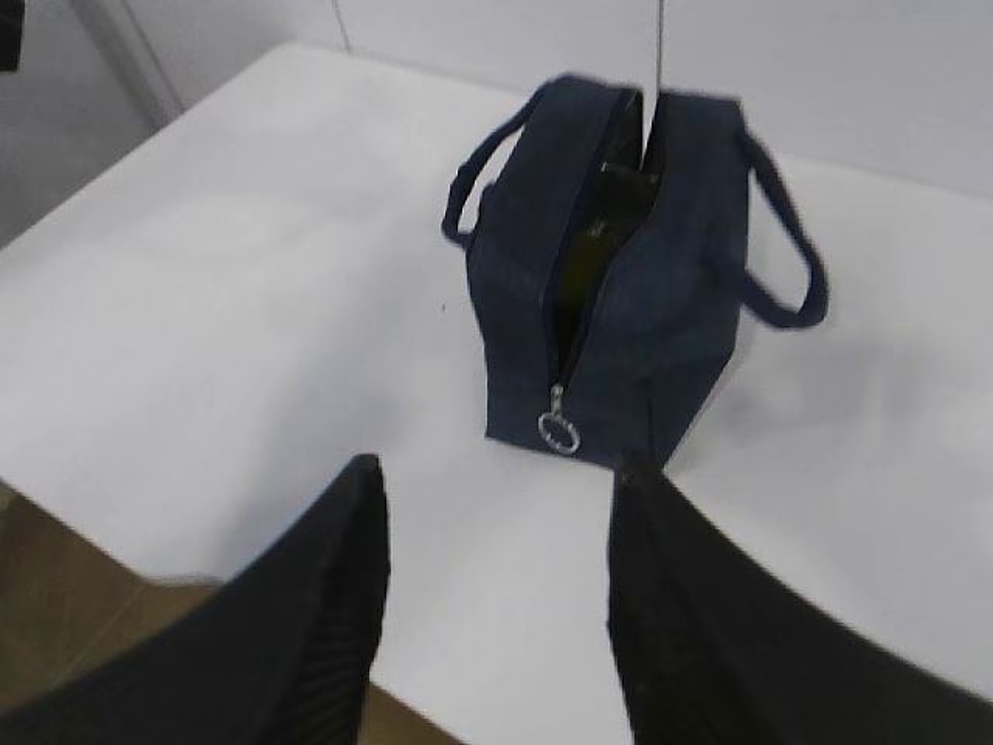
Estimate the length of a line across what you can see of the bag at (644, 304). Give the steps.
Real size ≈ 23.9 cm
Edge pixels: (597, 82), (675, 446)
Size in the image = √((675 − 597)² + (446 − 82)²) = 372 px
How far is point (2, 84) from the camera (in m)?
1.08
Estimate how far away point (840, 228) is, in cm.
65.0
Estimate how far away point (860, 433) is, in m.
0.52
